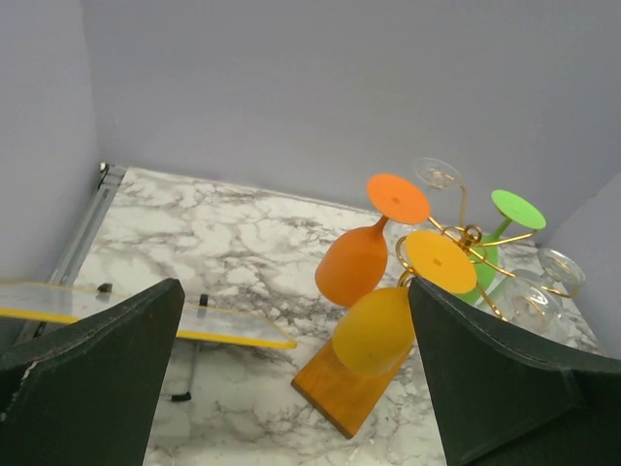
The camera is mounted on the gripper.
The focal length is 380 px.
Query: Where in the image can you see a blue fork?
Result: No blue fork in this image.
